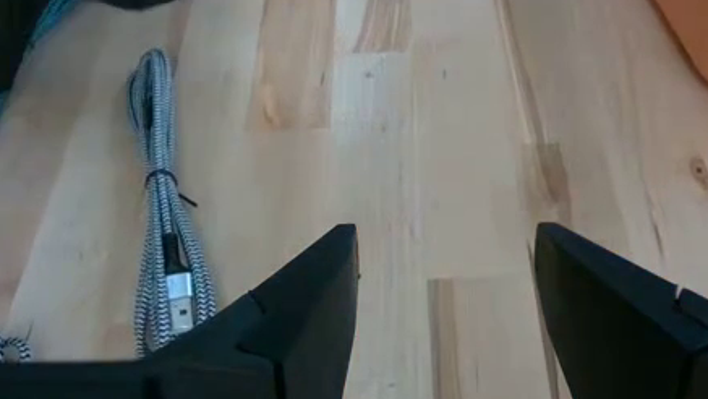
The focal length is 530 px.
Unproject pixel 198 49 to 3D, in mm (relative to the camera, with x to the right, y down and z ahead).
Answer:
(-86, -84, 300)

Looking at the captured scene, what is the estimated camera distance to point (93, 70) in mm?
303

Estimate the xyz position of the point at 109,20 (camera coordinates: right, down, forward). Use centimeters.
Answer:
(-14.5, -10.7, 32.2)

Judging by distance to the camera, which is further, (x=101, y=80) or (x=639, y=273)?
(x=101, y=80)

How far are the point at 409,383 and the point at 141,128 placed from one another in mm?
174

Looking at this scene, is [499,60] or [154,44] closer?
[499,60]

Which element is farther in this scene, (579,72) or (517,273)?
(579,72)

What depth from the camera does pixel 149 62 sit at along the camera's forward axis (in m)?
0.279

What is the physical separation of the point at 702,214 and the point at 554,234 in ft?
0.538

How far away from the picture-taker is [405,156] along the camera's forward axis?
0.820ft

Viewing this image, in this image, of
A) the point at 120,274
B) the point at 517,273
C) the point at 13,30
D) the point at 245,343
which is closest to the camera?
the point at 245,343

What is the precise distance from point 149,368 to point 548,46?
10.90 inches

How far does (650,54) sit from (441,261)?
0.161 metres

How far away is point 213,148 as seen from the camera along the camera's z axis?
267 millimetres

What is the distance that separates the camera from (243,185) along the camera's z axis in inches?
10.02

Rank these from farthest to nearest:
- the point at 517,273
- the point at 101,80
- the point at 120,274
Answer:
the point at 101,80, the point at 120,274, the point at 517,273

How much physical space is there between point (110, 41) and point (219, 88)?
0.081 m

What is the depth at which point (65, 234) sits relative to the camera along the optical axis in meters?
0.255

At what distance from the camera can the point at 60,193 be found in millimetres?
266

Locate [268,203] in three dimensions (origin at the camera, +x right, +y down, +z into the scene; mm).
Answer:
(-39, 1, 248)

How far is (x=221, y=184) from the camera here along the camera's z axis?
256mm

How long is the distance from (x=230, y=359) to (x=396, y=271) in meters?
0.168

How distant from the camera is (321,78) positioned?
27.9 cm
